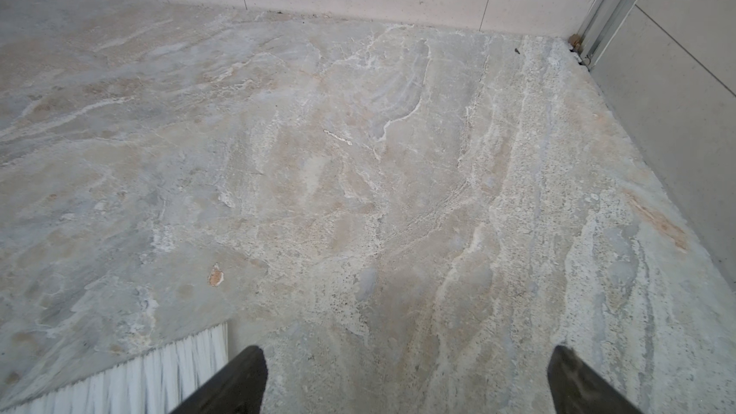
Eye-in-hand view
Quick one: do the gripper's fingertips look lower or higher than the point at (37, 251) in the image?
lower
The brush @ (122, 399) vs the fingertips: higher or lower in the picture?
lower
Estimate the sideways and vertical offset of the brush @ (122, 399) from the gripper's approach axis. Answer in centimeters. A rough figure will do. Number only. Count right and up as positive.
-13, -5
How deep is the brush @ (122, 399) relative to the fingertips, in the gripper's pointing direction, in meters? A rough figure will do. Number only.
0.02
